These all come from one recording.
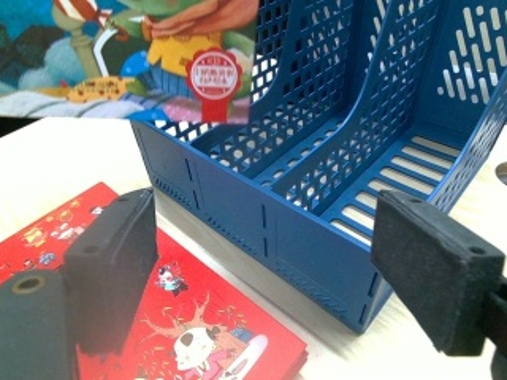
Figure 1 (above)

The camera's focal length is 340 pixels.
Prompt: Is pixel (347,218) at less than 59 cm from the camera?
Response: Yes.

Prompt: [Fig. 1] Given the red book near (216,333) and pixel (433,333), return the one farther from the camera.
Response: The red book near (216,333).

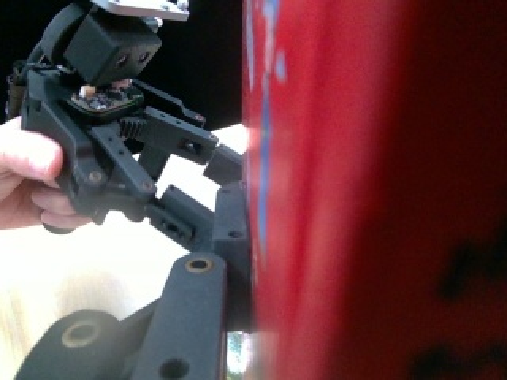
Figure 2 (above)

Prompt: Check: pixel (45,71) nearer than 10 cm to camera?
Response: No.

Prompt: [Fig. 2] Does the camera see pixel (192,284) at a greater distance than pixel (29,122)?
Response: No.

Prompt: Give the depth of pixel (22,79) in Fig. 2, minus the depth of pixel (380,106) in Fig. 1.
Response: -14.3 cm.

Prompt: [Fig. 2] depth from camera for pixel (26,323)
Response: 27.1 cm.

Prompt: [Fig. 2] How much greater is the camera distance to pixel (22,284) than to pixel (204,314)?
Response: 23.8 cm.

